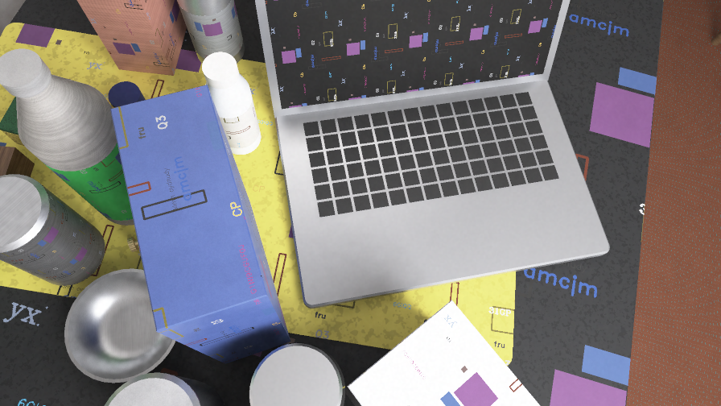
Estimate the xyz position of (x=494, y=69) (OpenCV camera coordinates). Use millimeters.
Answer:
(151, -150, 595)

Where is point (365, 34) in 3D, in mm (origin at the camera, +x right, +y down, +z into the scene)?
(5, -170, 532)

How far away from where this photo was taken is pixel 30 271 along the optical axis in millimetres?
457

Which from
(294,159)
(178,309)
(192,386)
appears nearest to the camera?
(178,309)

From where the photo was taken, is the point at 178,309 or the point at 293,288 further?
the point at 293,288

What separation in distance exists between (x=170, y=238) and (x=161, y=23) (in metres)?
0.33

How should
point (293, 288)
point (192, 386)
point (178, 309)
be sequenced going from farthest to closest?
point (293, 288) > point (192, 386) > point (178, 309)

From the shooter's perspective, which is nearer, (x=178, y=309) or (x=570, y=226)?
(x=178, y=309)

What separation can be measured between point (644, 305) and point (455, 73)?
1.23 meters

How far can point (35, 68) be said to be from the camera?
1.141 feet

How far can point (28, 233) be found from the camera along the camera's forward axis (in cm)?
40.6

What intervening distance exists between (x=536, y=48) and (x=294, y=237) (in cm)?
33.7

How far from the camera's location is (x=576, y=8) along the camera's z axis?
682 millimetres

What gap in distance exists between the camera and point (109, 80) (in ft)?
1.97

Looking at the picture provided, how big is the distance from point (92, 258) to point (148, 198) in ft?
0.74

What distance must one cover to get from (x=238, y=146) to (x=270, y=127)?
0.164 ft

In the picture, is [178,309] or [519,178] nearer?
[178,309]

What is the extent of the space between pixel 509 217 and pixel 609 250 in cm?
11.5

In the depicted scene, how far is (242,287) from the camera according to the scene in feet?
1.00

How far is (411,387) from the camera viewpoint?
0.41m

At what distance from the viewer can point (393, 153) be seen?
22.53 inches

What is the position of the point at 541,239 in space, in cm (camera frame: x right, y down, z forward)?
(18.8, 3.8, 54.7)

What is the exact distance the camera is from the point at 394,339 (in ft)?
1.68
